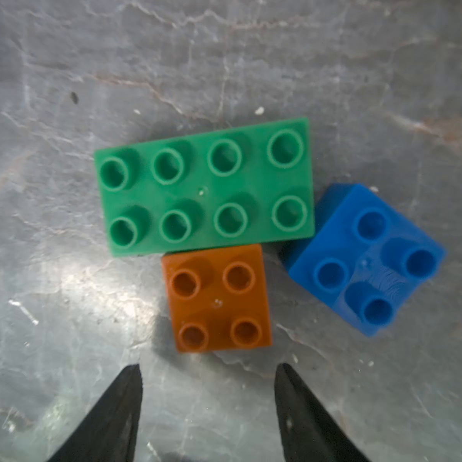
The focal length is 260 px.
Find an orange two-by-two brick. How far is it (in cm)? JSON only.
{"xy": [218, 297], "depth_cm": 8.0}
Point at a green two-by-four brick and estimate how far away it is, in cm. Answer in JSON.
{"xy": [207, 187], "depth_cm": 7.5}
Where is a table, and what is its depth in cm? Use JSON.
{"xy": [5, 280], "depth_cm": 11.1}
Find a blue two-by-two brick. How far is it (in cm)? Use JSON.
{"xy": [369, 258], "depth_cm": 7.4}
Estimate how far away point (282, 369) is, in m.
0.091
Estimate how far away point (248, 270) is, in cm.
7.6
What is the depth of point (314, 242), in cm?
7.5
